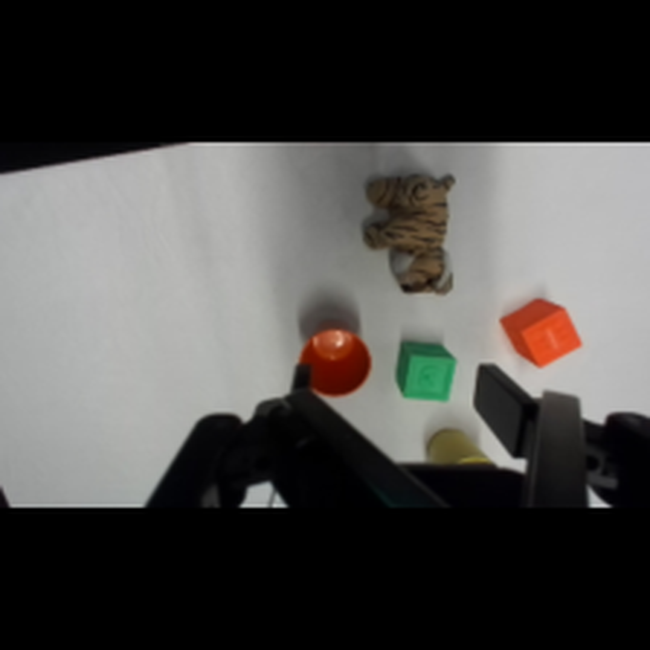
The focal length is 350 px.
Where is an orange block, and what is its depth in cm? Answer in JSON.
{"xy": [544, 332], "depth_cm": 40.7}
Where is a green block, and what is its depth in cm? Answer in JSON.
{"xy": [425, 369], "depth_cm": 42.1}
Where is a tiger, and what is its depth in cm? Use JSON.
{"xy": [416, 227], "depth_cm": 37.5}
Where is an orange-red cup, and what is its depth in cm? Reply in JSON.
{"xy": [340, 361], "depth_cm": 45.1}
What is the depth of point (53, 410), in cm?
48.6
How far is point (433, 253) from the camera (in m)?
0.390
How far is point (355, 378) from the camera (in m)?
0.411
